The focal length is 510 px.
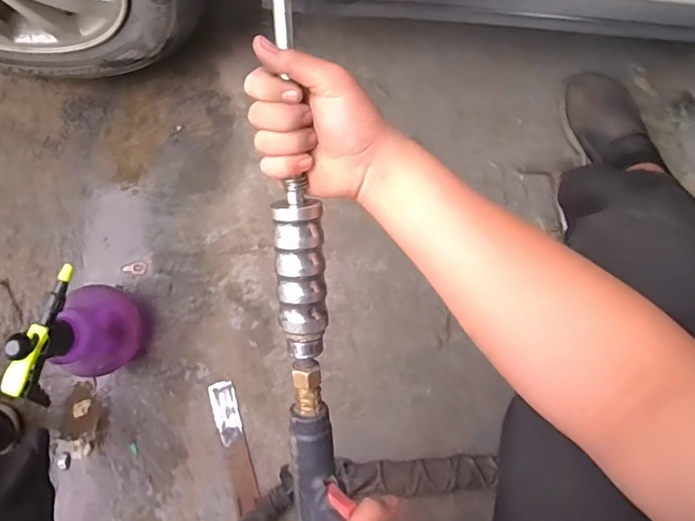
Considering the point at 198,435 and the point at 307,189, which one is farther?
the point at 198,435

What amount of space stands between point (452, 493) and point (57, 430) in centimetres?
62.3

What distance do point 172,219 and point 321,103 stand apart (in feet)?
1.78

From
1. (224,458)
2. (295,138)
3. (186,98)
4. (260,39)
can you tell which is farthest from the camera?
(186,98)

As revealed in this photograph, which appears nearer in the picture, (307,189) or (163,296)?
(307,189)

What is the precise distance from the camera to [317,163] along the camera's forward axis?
41.1cm

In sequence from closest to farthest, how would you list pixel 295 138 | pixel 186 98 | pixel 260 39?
pixel 260 39 → pixel 295 138 → pixel 186 98

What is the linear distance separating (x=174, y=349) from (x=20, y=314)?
0.26m

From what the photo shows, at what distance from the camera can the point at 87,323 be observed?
26.68 inches

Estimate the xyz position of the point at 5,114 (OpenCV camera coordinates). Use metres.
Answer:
(-0.586, -0.249, 0.789)

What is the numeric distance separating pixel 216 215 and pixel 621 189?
1.894 feet

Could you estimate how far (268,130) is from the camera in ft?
1.29

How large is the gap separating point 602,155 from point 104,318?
2.670 ft

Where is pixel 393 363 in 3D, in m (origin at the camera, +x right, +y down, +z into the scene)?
(0.065, 0.156, 0.834)

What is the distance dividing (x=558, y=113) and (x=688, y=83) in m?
0.25

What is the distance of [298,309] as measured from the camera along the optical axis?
449 millimetres

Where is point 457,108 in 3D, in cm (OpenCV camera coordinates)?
(18.4, -26.5, 88.2)

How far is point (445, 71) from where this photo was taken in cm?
88.2

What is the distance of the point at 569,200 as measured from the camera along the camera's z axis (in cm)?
72.4

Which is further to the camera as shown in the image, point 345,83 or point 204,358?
point 204,358

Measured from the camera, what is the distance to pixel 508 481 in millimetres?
507

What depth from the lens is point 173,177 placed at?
85.2 centimetres

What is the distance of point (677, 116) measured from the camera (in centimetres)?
92.8
